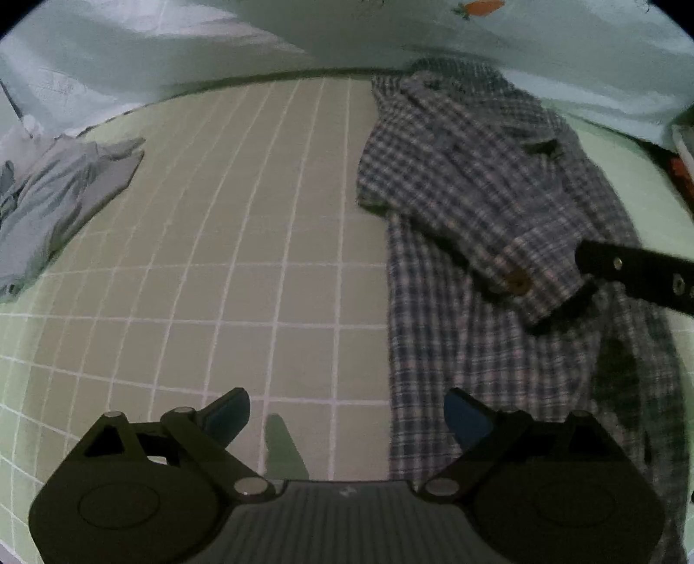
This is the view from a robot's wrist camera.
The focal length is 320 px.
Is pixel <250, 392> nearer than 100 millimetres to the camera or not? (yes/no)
no
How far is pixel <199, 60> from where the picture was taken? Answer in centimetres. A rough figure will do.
34 centimetres
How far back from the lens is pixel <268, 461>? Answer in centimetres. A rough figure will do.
16 centimetres
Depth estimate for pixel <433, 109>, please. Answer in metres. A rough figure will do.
0.25 metres
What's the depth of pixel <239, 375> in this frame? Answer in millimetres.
178 millimetres
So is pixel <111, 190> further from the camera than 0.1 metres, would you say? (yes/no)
yes
